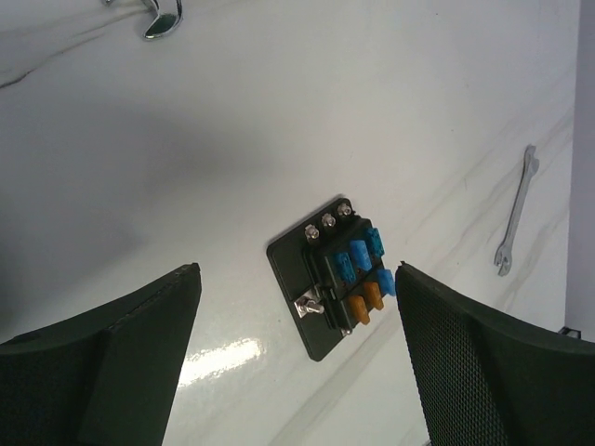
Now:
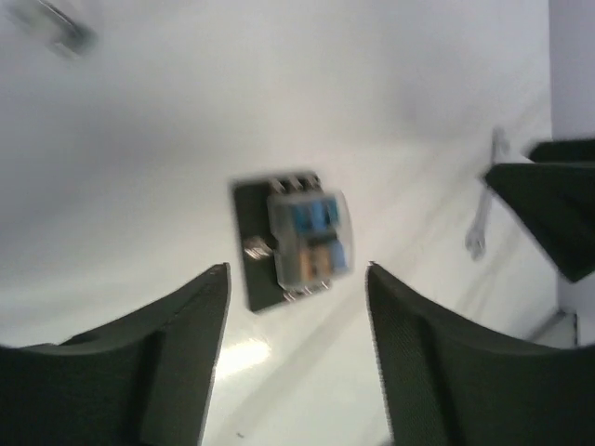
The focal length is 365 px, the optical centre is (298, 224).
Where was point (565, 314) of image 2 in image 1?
[570, 330]
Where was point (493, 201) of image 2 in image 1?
[520, 217]
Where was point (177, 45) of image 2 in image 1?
[255, 39]
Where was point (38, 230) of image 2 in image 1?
[110, 231]
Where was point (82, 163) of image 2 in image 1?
[157, 159]
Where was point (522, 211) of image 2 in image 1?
moved
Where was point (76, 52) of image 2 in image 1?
[160, 40]
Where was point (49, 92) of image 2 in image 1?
[131, 81]
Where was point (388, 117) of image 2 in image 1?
[438, 128]
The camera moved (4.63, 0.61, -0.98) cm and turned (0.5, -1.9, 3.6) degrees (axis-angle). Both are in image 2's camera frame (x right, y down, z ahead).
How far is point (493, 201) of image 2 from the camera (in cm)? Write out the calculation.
Same point in image 1: (520, 217)
Lens distortion: small
Without the rotation = (520, 217) rotated by (-0.5, 1.9, -3.6) degrees = (536, 205)
Disparity in x = 536 - 493 = 43 px
Pixels from centre = 536 - 298 = 238 px
Depth = (focal length * move right - pixels from centre * move ahead) / disparity = (365 * 4.63 - 238 * (-0.98)) / 43 = (1689.95 - (-233.24)) / 43 = 1923.19 / 43 = 44.7 cm
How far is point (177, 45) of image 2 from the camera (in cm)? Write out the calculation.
Same point in image 1: (255, 39)
Lens distortion: small
Without the rotation = (255, 39) rotated by (-0.5, 1.9, -3.6) degrees = (256, 46)
Disparity in x = 256 - 177 = 79 px
Pixels from centre = 256 - 298 = -42 px
Depth = (focal length * move right - pixels from centre * move ahead) / disparity = (365 * 4.63 - (-42) * (-0.98)) / 79 = (1689.95 - 41.16) / 79 = 1648.79 / 79 = 20.9 cm
